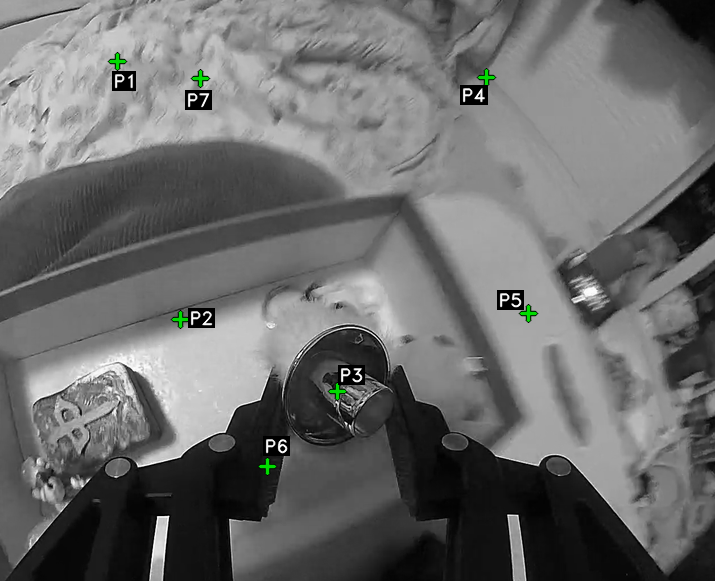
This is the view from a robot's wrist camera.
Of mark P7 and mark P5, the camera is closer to mark P5.
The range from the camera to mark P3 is 10.4 centimetres.
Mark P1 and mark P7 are 12.6 centimetres apart.
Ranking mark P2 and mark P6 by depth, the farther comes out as mark P2.
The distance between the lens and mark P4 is 77.1 centimetres.
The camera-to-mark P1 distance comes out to 30.2 centimetres.
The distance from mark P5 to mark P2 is 24.9 centimetres.
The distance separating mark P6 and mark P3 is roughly 3.3 centimetres.
